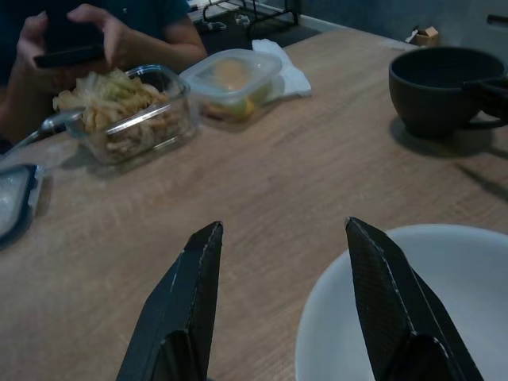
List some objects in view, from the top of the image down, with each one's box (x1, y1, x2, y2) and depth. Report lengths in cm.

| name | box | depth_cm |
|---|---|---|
| white paper napkin | [252, 39, 311, 97] | 44.5 |
| container lid | [181, 49, 282, 101] | 43.9 |
| clear plastic container | [181, 49, 283, 124] | 40.9 |
| glass food container | [44, 65, 198, 164] | 39.1 |
| container lid | [0, 164, 42, 248] | 37.2 |

